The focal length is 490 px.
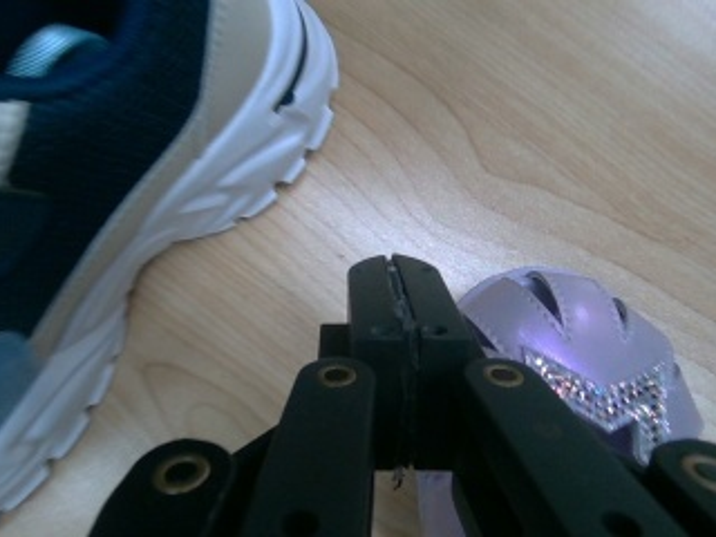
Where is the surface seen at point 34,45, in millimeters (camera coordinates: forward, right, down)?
(115, -78, -54)

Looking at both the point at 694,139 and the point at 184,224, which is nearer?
the point at 184,224

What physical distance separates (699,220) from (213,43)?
0.520 ft

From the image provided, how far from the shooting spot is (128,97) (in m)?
0.09

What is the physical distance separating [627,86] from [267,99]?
0.13 m

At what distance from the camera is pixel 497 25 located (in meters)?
0.18

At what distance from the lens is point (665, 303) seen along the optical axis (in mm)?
156

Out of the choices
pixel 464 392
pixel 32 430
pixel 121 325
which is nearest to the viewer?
pixel 464 392

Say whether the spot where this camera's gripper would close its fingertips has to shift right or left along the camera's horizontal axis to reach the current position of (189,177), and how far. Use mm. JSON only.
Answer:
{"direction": "left", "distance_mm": 50}

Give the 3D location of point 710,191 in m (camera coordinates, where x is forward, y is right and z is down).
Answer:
(0.164, 0.118, -0.026)

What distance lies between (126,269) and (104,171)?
1.83 inches

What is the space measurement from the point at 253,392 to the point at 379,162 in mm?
86

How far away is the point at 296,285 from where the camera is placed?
157 mm

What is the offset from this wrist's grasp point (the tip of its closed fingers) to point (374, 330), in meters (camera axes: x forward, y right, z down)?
(-0.031, -0.004, 0.004)

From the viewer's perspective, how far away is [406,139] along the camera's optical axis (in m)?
0.17

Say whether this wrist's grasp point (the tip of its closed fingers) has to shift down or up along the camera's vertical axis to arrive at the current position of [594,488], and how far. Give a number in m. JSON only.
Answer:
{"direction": "down", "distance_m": 0.017}

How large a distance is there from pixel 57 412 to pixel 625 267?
177 mm

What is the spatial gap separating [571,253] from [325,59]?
10.0 centimetres

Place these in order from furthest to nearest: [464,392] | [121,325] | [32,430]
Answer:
[121,325] → [32,430] → [464,392]

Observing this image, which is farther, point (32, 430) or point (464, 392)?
point (32, 430)

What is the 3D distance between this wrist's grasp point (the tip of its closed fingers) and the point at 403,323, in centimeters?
2.7

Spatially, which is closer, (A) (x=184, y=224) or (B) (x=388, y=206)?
(A) (x=184, y=224)

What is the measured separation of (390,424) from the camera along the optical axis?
8.0 cm

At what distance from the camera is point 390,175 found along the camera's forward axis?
6.48 inches

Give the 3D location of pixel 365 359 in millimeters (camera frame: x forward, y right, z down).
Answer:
(79, 1, 15)

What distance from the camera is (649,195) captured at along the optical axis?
6.43 inches

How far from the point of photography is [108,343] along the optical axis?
14.4cm
